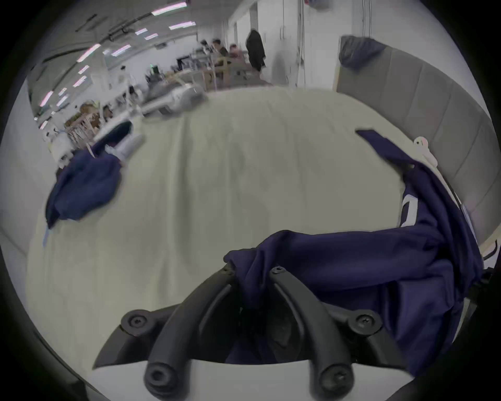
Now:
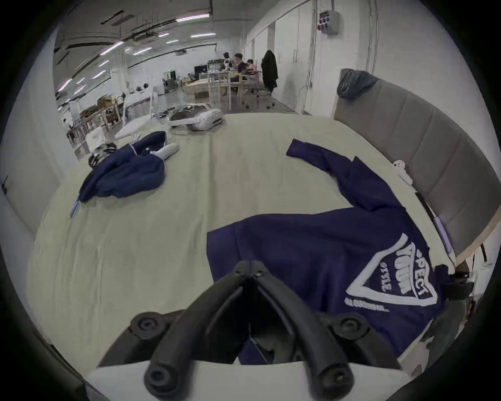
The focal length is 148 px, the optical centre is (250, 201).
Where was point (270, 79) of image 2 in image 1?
[257, 58]
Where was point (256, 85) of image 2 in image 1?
[242, 67]
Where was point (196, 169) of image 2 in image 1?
[161, 165]
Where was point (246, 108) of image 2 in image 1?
hidden
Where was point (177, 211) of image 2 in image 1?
[131, 242]
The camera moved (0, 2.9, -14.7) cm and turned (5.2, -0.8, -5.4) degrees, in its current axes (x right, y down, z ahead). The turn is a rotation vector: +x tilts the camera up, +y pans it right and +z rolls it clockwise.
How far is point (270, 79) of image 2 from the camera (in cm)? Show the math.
Same point in image 1: (257, 58)
Lens distortion: too large to triangulate
Depth by eye: about 200.2 cm
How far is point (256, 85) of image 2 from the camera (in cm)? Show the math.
Same point in image 1: (242, 67)
Lens distortion: too large to triangulate
Depth by eye: about 219.8 cm
